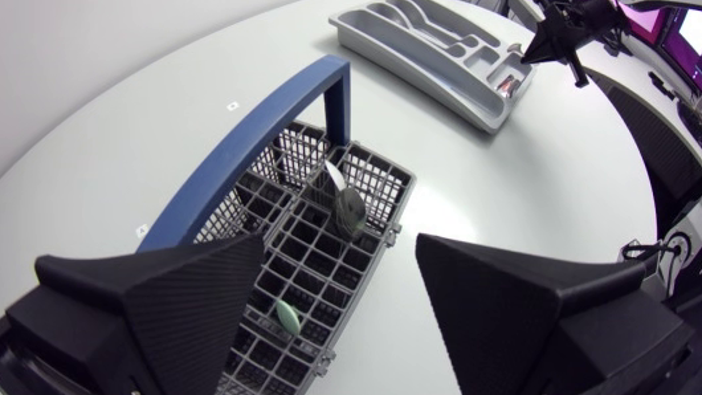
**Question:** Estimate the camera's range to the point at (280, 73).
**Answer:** About 47.3 cm.

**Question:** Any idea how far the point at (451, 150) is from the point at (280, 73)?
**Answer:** About 30.9 cm.

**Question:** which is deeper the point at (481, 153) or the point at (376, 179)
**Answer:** The point at (481, 153).

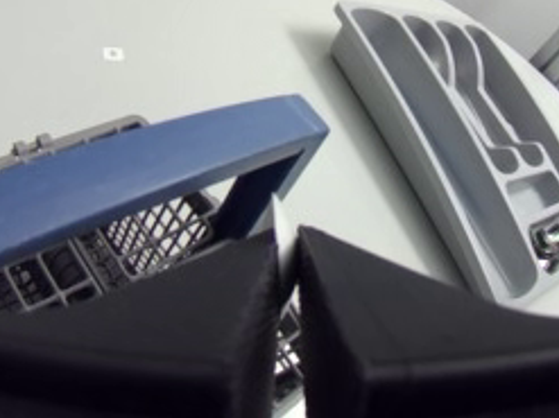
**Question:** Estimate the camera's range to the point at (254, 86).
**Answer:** About 46.7 cm.

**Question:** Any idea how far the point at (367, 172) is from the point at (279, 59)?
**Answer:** About 14.7 cm.

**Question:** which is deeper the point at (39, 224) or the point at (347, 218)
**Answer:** The point at (347, 218).

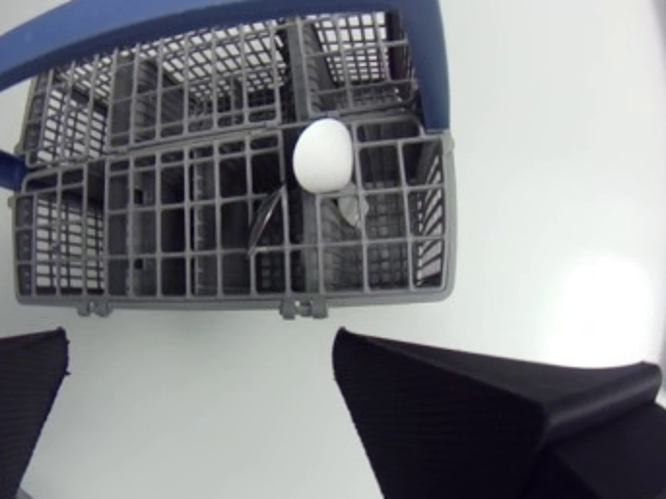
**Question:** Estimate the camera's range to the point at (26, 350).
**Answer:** About 6.6 cm.

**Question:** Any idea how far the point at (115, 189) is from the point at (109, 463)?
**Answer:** About 24.5 cm.

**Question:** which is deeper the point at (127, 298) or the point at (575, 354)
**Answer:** The point at (575, 354).

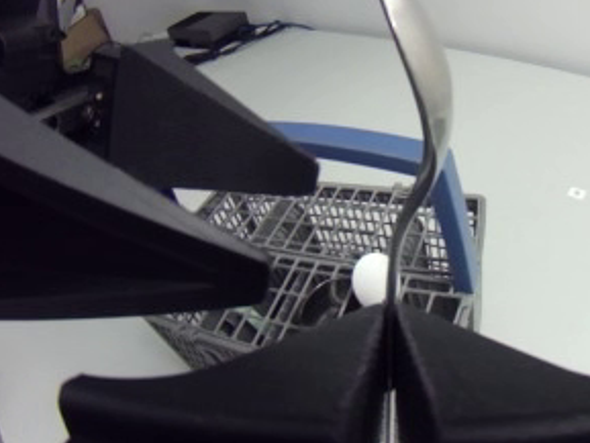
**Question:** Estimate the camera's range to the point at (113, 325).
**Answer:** About 48.1 cm.

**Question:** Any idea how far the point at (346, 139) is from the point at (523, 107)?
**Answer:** About 44.9 cm.

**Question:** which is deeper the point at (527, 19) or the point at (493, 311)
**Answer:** The point at (527, 19).

